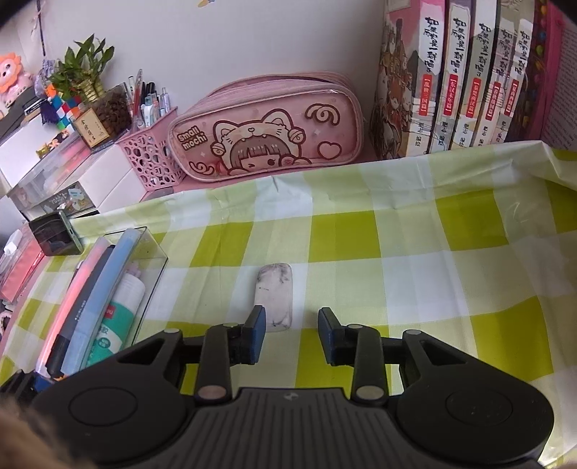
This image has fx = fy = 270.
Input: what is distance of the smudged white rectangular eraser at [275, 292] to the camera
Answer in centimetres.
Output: 17.9 centimetres.
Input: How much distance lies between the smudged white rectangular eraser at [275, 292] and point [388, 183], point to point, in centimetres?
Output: 12.2 centimetres.
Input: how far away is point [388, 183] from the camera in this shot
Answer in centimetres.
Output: 20.0 centimetres.
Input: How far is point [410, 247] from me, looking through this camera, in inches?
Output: 7.4 inches.
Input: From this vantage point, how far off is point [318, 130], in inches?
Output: 10.0 inches.
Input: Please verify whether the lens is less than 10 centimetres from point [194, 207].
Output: No.
